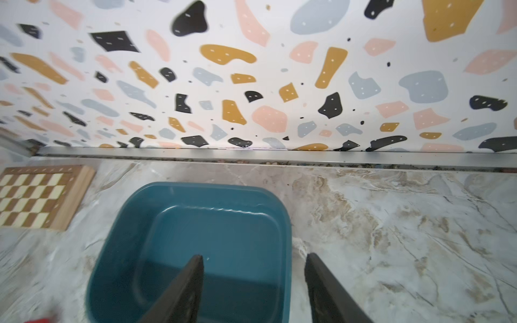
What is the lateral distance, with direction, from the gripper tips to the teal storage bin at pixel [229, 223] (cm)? left: 4.2cm
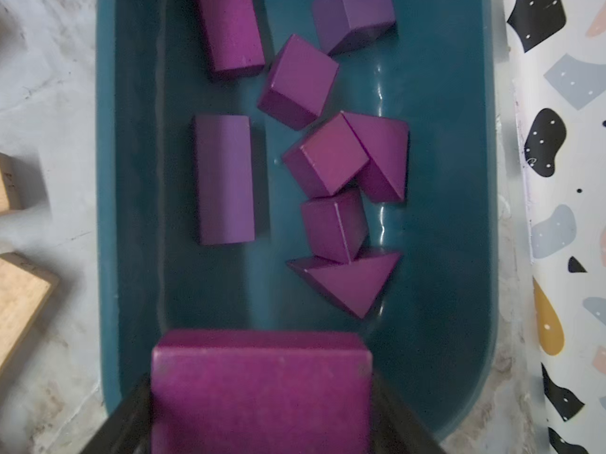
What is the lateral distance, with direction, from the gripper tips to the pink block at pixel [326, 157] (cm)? right: 3.1cm
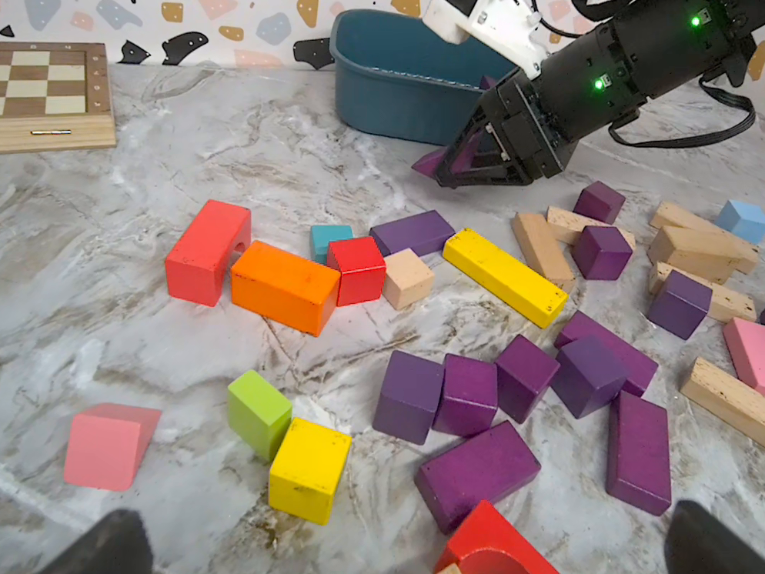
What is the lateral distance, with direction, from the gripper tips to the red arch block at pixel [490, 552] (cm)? right: 3.4cm
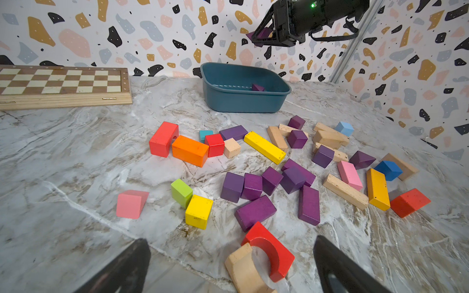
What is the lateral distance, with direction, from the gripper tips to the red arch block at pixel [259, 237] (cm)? right: 3.4cm
